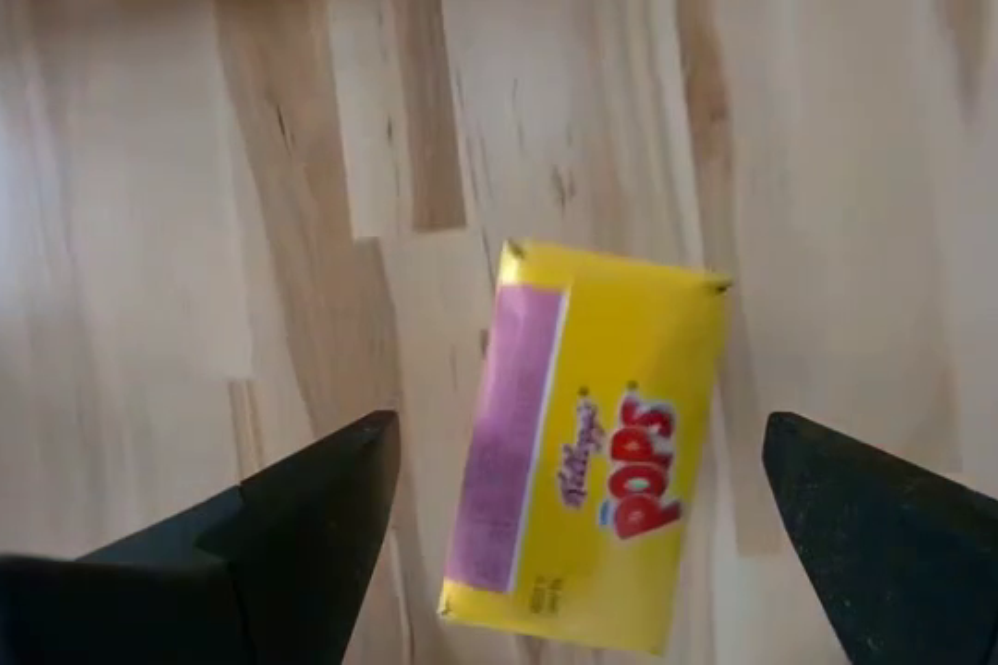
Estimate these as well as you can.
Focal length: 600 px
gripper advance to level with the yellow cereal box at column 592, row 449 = 0.009 m
